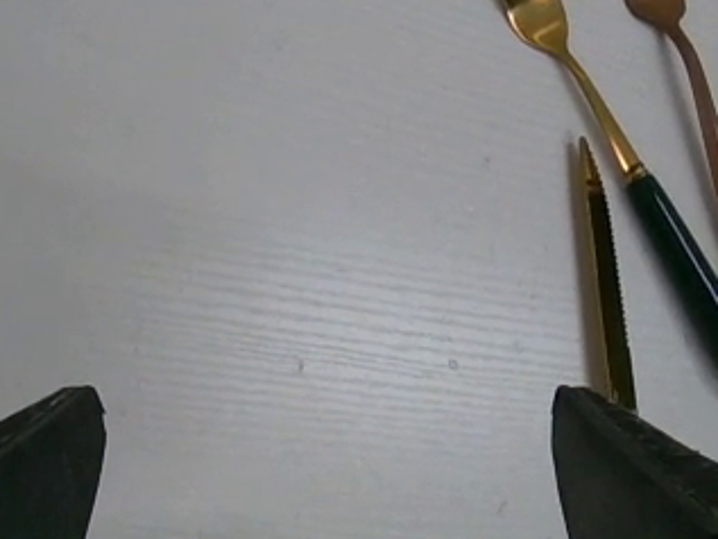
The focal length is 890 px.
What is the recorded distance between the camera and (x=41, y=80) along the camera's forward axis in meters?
0.25

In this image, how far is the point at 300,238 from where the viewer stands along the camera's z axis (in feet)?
0.85

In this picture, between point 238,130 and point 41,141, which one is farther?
point 238,130

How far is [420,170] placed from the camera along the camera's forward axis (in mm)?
280

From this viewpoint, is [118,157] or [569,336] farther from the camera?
[569,336]

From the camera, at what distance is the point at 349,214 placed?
0.27 m

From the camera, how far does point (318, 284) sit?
0.849 ft

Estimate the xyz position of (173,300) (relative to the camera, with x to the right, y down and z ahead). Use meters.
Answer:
(-0.051, 0.008, 0.243)

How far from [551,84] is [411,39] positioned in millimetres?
53

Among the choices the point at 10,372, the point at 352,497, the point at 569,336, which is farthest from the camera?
the point at 569,336

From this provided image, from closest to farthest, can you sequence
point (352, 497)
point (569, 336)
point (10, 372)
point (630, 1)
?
1. point (10, 372)
2. point (352, 497)
3. point (569, 336)
4. point (630, 1)

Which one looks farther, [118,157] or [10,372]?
[118,157]

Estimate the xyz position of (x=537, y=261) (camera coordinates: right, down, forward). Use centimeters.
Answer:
(5.8, -0.2, 28.7)

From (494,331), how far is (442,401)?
0.095 feet

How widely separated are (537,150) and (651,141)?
0.05 meters

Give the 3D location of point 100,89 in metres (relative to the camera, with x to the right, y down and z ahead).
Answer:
(-0.073, -0.050, 0.251)

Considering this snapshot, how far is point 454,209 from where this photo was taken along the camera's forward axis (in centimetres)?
28.1

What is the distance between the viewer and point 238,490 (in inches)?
9.32

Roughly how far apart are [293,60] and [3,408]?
13.2 centimetres

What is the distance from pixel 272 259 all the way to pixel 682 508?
0.585 feet

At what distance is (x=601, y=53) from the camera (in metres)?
0.32

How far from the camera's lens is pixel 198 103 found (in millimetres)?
260
